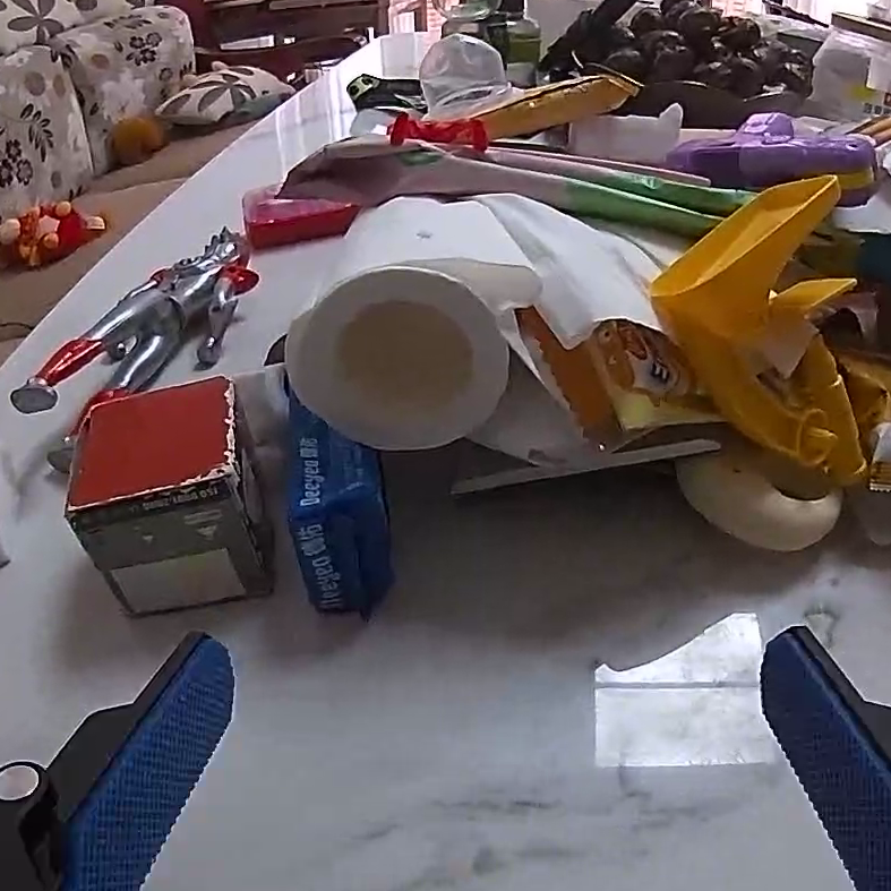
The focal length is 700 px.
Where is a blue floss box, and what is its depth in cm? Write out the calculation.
Pixel: (335, 477)
Edge pixels: (286, 509), (384, 495)
Size in the image = √((384 - 286)² + (509 - 495)²) = 99 px
Real size ≈ 2.6 cm
Distance from the camera = focal length · real size / size in the image = 700 · 2.6 / 99 = 18.4 cm
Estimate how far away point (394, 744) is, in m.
0.169
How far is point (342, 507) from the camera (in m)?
0.176
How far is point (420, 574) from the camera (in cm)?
21.0
